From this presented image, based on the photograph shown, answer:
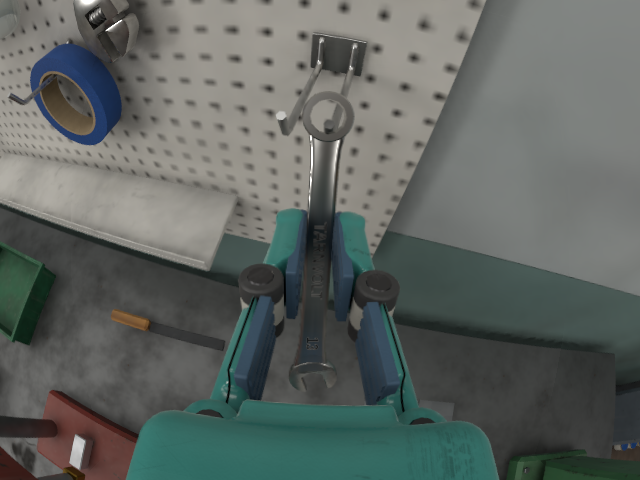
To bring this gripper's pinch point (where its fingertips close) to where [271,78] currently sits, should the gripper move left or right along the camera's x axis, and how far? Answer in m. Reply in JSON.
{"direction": "left", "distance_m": 0.036}

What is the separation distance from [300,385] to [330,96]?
0.164 m

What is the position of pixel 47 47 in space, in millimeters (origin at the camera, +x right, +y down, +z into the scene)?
(-277, -195, 194)

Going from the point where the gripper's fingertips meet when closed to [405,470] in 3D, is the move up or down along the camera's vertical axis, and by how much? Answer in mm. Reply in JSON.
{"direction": "down", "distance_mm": 34}

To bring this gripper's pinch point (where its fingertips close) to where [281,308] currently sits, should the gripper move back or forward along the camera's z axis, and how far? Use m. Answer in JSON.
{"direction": "back", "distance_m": 0.030}

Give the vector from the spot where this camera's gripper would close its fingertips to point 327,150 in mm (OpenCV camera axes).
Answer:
(4, -43, -6)

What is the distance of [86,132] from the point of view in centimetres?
24.9

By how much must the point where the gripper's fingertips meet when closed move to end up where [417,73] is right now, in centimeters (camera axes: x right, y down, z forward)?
(6.7, -11.8, 5.2)

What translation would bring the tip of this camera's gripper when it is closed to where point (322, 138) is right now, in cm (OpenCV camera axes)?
(0.1, -4.7, -1.0)

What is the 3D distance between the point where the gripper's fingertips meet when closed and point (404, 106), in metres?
0.145

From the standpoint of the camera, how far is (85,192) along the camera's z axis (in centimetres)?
35.6

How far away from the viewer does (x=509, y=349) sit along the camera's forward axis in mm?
620

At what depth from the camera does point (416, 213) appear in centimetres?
36.0

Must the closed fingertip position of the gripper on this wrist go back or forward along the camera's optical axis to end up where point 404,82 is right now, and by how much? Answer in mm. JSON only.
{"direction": "forward", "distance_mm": 61}

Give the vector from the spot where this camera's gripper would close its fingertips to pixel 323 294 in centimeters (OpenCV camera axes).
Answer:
(0.2, 2.3, 2.3)

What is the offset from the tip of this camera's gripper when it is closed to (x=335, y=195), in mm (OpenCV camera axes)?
(7, -25, 3)

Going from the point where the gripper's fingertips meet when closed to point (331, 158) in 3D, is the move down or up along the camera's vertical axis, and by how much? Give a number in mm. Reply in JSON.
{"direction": "up", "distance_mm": 40}

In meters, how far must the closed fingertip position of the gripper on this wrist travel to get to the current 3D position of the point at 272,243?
0.024
